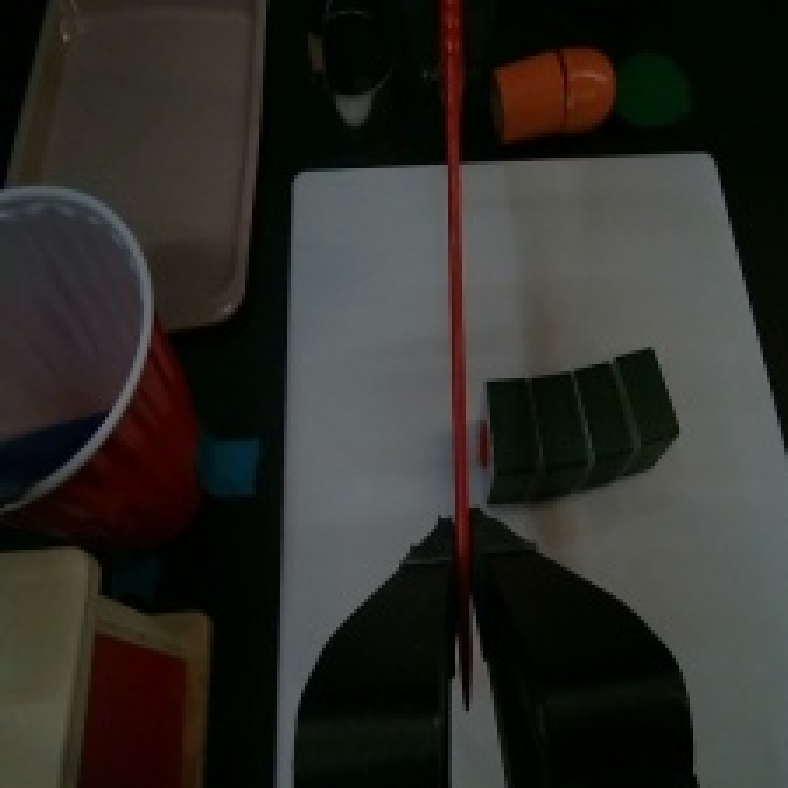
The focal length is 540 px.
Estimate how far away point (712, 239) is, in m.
0.314
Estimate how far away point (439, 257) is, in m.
0.313
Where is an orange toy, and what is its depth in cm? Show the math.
Position in the image: (551, 89)
Edges: (496, 103), (613, 83)
Apparent size = sqrt((613 - 496)^2 + (103 - 83)^2) = 119 px
Actual size: about 7.3 cm
Depth = focal length * actual size / apparent size = 540 * 7.3 / 119 = 33.1 cm
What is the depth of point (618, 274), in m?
0.308
